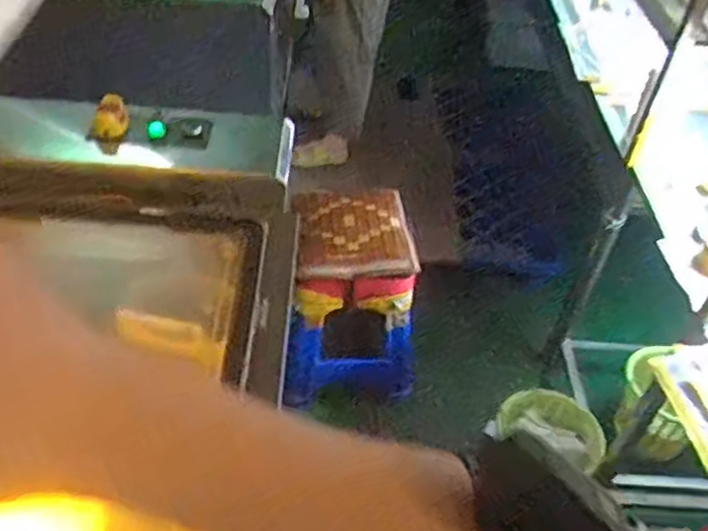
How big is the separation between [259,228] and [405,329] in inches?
38.18

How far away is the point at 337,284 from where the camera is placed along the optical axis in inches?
70.84

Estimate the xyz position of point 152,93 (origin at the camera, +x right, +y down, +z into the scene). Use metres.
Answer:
(-0.574, -0.490, 2.045)

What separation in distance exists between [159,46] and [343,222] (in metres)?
0.731

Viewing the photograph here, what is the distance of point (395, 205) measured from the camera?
6.093 ft

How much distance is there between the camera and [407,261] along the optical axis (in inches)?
70.22

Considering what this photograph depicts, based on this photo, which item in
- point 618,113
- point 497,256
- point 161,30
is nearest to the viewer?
point 618,113

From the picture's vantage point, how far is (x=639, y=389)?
6.420ft

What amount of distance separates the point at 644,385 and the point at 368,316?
757 mm

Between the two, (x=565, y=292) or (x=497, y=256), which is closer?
(x=565, y=292)

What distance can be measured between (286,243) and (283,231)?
0.064 ft

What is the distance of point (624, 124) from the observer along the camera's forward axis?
177.1cm

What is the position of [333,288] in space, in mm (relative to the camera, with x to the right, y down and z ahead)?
(-52, 58, 1808)

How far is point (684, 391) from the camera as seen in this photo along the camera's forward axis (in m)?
1.211

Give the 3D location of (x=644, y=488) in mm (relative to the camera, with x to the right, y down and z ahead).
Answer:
(769, 591, 1904)

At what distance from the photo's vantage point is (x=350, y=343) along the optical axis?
6.264ft

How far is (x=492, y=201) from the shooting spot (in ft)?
8.999

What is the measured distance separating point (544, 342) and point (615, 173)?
651 millimetres

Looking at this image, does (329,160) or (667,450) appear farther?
(329,160)

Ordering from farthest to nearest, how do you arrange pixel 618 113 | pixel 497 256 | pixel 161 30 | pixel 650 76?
pixel 497 256, pixel 161 30, pixel 618 113, pixel 650 76

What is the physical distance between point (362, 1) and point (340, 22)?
0.492ft

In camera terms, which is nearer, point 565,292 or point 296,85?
point 565,292

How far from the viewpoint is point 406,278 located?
1.798 meters
